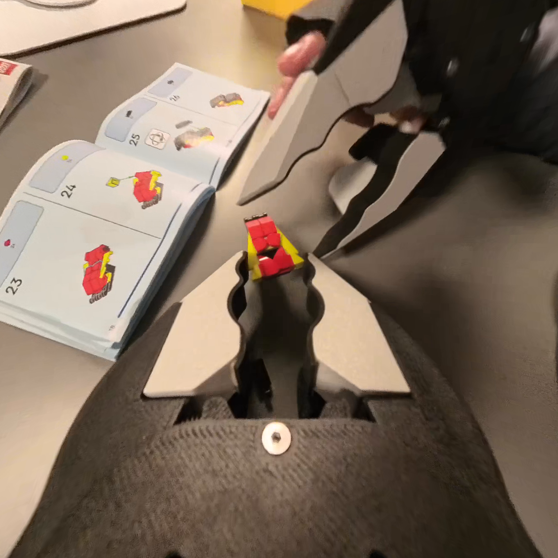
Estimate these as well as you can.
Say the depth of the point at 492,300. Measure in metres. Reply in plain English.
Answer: The depth is 0.184 m.
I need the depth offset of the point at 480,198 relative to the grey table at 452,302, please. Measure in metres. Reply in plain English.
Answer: Roughly 0.046 m farther from the camera.
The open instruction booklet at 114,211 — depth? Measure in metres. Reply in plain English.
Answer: 0.148 m, roughly.
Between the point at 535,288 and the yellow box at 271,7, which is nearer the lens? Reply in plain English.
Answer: The point at 535,288, I think.
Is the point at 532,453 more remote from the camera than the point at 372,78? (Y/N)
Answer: Y
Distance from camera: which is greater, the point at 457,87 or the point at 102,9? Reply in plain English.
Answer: I'd go with the point at 102,9.
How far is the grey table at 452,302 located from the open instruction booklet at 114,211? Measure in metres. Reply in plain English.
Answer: My estimate is 0.246 m.
